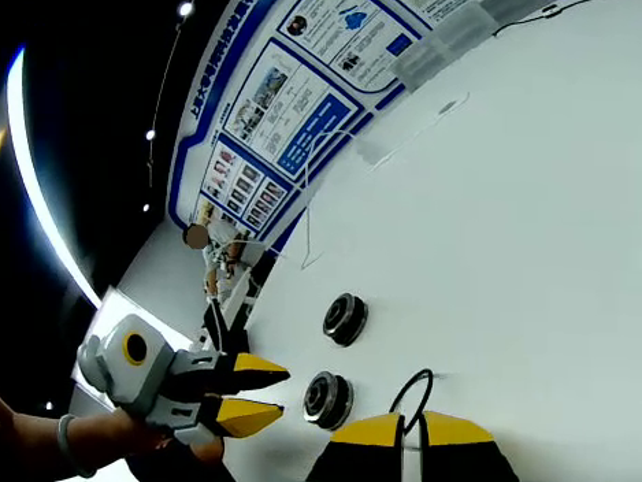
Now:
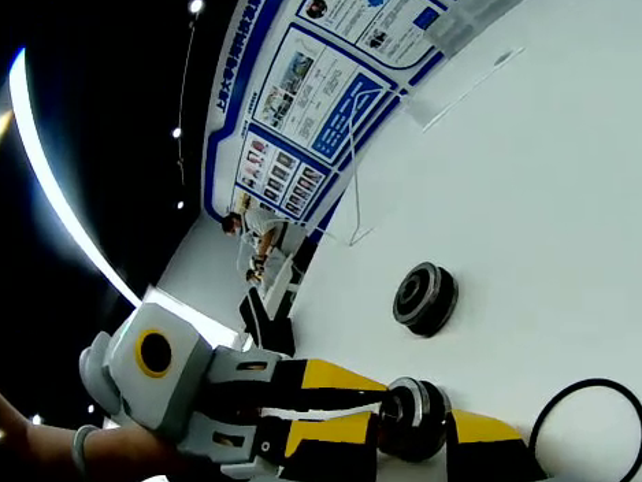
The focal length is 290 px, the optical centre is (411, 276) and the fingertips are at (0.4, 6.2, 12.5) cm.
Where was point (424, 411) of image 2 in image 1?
[333, 396]
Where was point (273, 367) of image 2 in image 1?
[216, 360]
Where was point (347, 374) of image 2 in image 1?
[265, 362]
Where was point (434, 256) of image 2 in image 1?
[359, 286]
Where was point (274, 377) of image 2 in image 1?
[216, 366]
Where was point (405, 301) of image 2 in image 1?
[330, 320]
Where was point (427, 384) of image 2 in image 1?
[340, 377]
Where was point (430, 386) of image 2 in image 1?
[341, 379]
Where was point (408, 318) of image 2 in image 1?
[331, 332]
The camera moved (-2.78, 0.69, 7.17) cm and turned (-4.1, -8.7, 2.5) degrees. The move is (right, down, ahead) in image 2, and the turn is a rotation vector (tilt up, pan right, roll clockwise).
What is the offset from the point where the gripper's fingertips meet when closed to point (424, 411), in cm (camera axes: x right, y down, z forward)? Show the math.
In image 1: (333, 396)
Lens distortion: too large to triangulate
Depth by eye ≈ 11.8 cm
Right of the camera ≈ 0.6 cm
Down from the camera ≈ 5.9 cm
From the fingertips = (right, down, depth) - fingertips = (0.6, 5.9, 11.8) - (0.4, 6.2, 12.5) = (0.2, -0.3, -0.7) cm
Between the fingers? yes
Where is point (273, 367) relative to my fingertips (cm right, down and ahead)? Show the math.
In image 1: (216, 360)
Lens distortion: too large to triangulate
Depth by eye ≈ 15.1 cm
Right of the camera ≈ -8.2 cm
Down from the camera ≈ 5.3 cm
From the fingertips = (right, down, depth) - fingertips = (-8.2, 5.3, 15.1) - (0.4, 6.2, 12.5) = (-8.6, -0.9, 2.6) cm
Between the fingers? no
